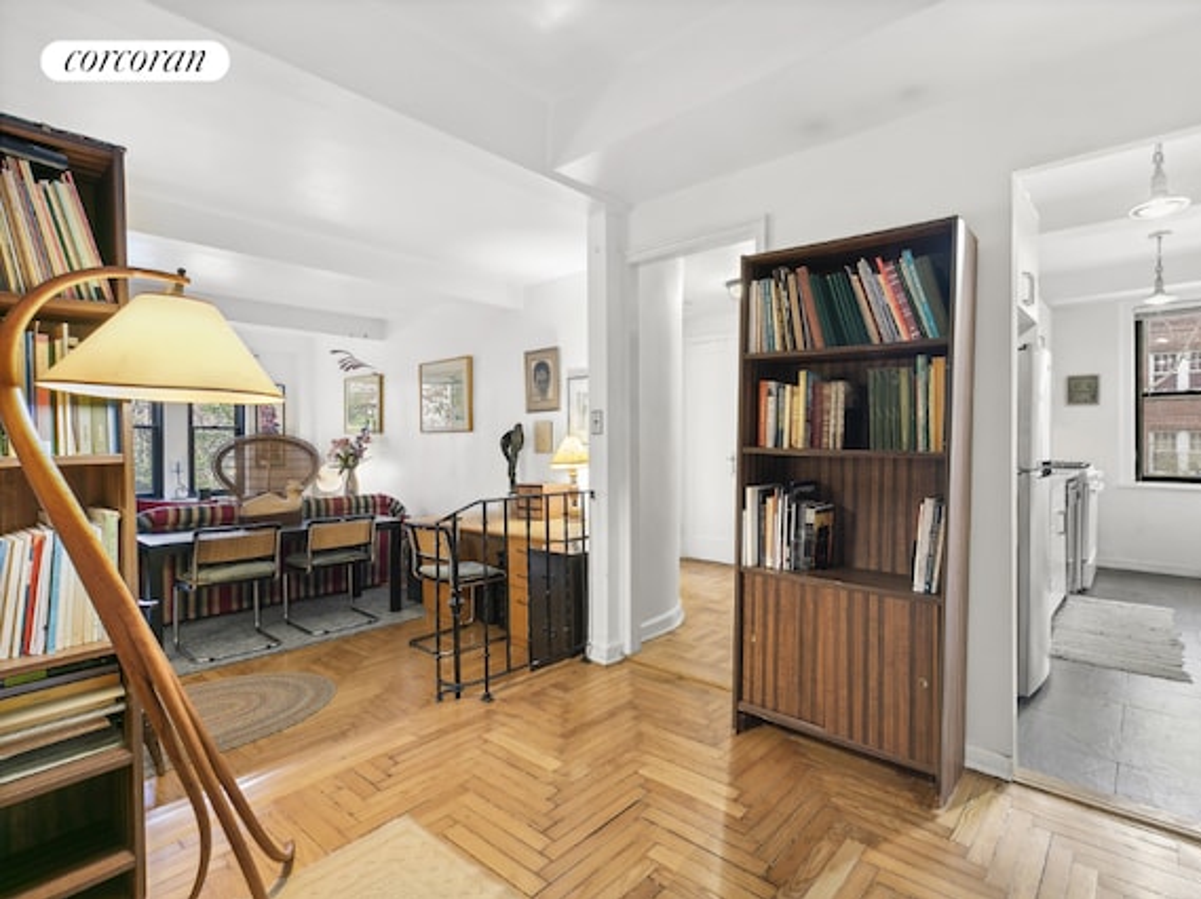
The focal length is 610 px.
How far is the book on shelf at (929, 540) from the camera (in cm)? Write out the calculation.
Edge pixels: (934, 497), (925, 594)
Physical size: about 34.0 cm
Size in pixels = sqrt((934 - 925)^2 + (594 - 497)^2) = 97 px
Distance from the camera = focal length * physical size / size in pixels = 610 * 34.0 / 97 = 213.8 cm
